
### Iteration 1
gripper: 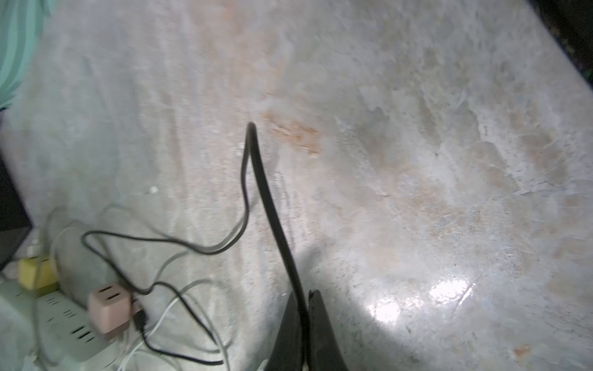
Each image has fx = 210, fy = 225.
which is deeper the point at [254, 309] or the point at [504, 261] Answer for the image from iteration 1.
point at [254, 309]

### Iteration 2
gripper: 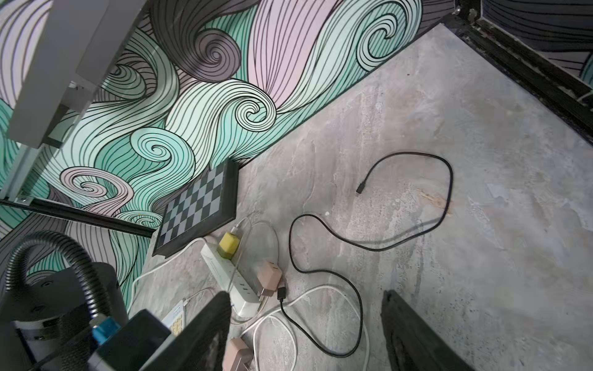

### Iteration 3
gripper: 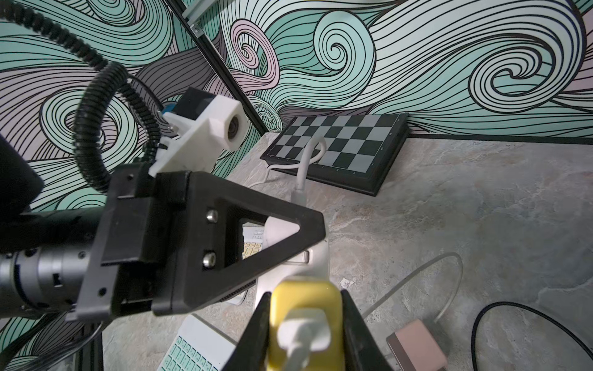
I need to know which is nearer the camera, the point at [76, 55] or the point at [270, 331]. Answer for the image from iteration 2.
point at [76, 55]
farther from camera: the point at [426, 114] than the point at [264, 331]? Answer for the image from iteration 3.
yes

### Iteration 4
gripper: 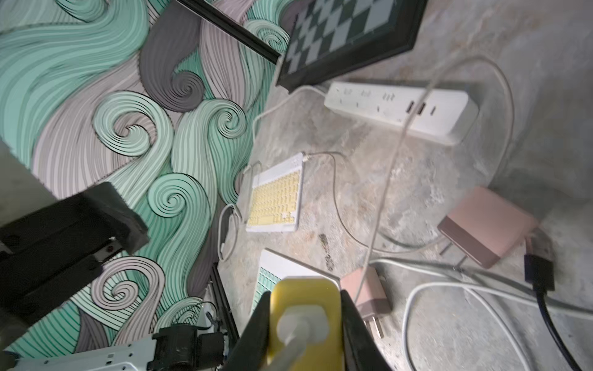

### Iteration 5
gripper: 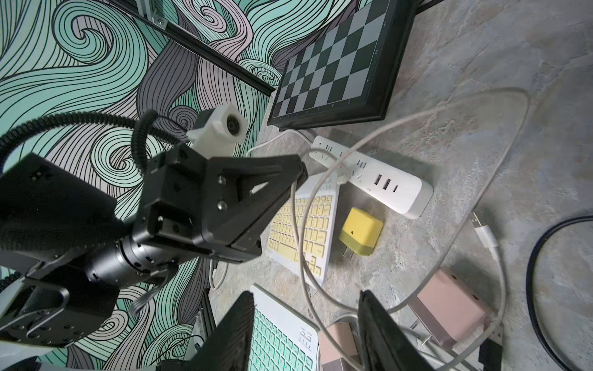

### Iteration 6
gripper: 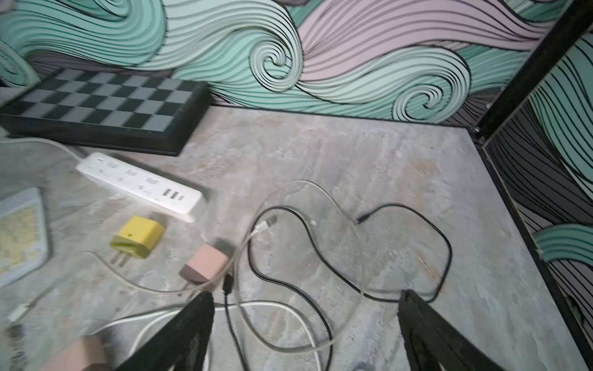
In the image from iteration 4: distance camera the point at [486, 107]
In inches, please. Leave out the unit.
7.3
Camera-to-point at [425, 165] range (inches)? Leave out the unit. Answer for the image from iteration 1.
5.7
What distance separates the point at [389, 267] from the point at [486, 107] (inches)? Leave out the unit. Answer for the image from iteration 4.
6.6
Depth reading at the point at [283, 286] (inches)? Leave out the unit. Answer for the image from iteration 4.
3.0
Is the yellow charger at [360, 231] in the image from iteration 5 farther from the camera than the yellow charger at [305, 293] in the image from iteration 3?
yes
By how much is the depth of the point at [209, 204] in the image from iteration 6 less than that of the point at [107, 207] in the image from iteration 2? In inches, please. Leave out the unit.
16.3
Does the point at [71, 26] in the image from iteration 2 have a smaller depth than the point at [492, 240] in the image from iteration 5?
no
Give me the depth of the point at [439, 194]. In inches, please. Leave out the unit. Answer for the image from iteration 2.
11.2
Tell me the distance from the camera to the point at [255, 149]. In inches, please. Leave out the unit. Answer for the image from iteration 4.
27.2
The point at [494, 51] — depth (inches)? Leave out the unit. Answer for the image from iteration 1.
5.0
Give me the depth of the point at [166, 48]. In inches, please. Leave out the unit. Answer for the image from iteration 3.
23.5
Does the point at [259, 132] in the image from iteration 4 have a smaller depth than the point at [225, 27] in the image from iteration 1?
no
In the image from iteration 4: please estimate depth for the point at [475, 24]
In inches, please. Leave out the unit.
8.2
